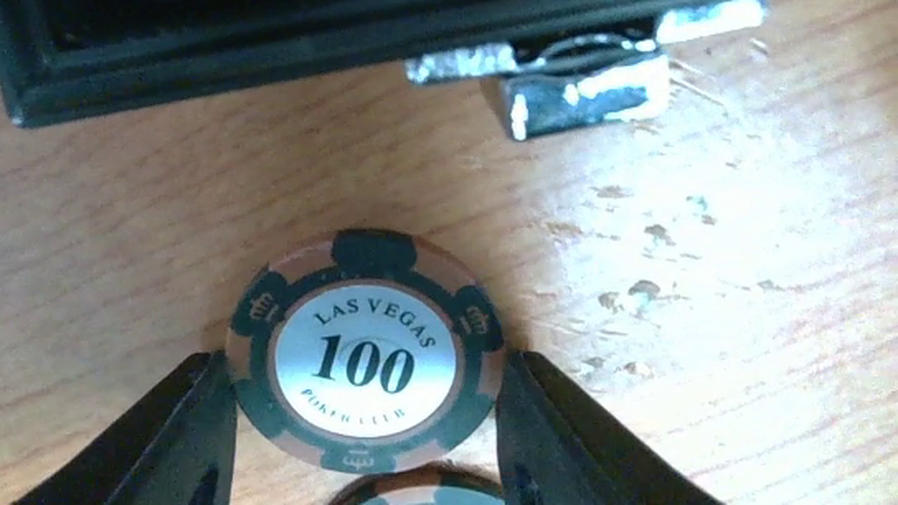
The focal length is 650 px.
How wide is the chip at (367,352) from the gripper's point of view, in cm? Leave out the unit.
3.9

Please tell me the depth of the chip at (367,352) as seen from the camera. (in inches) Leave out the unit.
3.6

